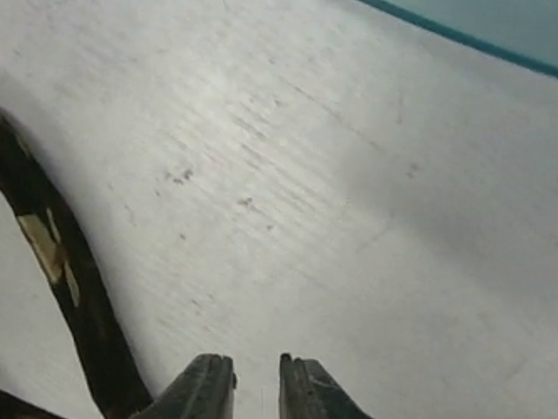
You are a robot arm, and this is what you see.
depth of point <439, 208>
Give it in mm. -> around 219 millimeters
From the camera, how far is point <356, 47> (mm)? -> around 210 millimeters
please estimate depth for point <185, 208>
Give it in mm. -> around 239 millimeters
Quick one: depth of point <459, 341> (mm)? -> around 230 millimeters
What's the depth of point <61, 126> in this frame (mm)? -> around 241 millimeters
